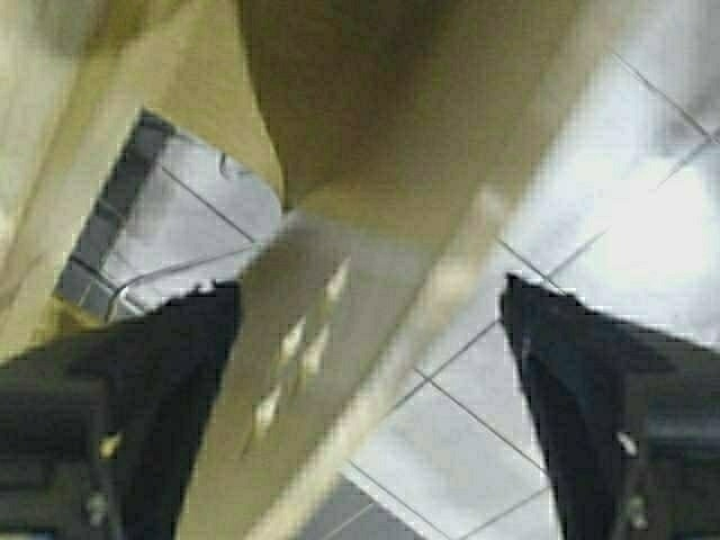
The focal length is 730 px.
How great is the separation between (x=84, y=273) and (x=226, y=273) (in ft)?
0.888

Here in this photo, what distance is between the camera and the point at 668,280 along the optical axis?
2.913ft

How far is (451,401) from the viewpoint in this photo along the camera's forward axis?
1.093 metres

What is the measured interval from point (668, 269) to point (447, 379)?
0.360 metres

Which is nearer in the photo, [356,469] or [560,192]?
[560,192]

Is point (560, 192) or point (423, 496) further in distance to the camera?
point (423, 496)

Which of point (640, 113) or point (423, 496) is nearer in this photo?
point (640, 113)

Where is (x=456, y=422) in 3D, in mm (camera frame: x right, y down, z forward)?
(94, 259, 1111)

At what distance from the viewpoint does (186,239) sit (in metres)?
1.089

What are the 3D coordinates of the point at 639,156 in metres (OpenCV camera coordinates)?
(0.277, -0.109, 0.821)

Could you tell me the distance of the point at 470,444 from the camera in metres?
1.126

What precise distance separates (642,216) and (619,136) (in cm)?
10.5

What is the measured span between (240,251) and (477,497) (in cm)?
55.0

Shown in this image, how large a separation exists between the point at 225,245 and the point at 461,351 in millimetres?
377

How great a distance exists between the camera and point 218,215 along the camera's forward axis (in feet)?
3.437

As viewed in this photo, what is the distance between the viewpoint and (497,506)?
1178mm

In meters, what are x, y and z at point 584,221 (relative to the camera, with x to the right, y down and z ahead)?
(0.230, -0.039, 0.883)

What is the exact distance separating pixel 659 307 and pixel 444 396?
1.138 feet

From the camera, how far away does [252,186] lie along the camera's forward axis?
100.5 centimetres

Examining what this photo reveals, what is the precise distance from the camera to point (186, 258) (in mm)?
1109

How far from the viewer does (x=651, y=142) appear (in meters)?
0.809
